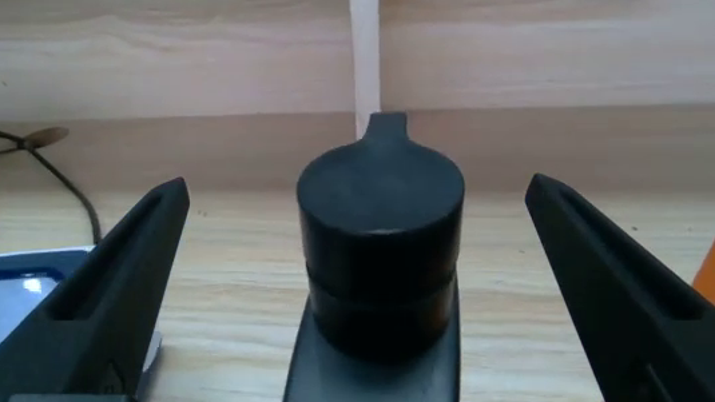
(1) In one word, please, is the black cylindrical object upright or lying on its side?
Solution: Upright
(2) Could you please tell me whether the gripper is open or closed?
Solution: The gripper is open
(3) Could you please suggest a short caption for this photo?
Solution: Black cylinder on a pale wooden surface
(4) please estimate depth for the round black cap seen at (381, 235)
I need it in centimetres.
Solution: 7.2cm
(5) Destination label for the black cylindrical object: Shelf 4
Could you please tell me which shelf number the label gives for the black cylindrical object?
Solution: The label says it should go on shelf 4.
